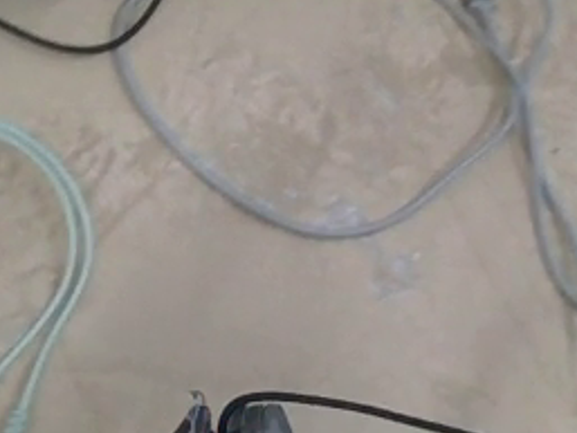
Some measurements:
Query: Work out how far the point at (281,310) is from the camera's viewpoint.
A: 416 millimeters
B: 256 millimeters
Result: A
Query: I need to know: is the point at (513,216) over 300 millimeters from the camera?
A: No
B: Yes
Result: B
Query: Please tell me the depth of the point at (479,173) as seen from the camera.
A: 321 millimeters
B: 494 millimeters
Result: B
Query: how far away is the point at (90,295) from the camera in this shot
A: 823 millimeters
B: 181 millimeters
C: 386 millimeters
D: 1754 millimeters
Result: C
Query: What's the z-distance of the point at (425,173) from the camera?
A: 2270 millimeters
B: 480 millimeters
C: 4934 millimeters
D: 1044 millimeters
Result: B
